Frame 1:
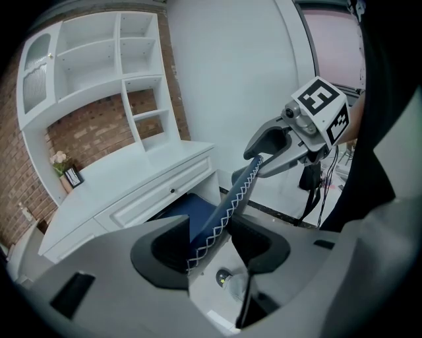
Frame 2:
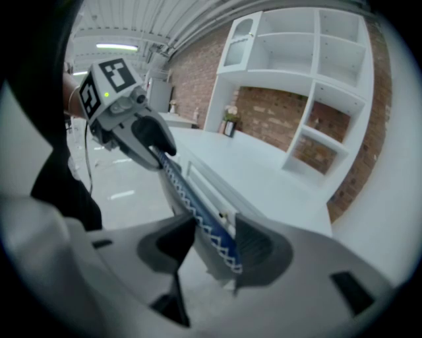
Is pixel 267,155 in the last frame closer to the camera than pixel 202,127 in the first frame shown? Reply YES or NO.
YES.
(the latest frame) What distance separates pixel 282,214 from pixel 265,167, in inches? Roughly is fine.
11 in.
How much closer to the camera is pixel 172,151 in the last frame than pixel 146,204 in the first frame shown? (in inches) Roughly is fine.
6 in.
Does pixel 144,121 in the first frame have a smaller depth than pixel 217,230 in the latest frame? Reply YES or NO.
NO.
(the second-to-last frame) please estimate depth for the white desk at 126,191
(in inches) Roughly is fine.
11 in.
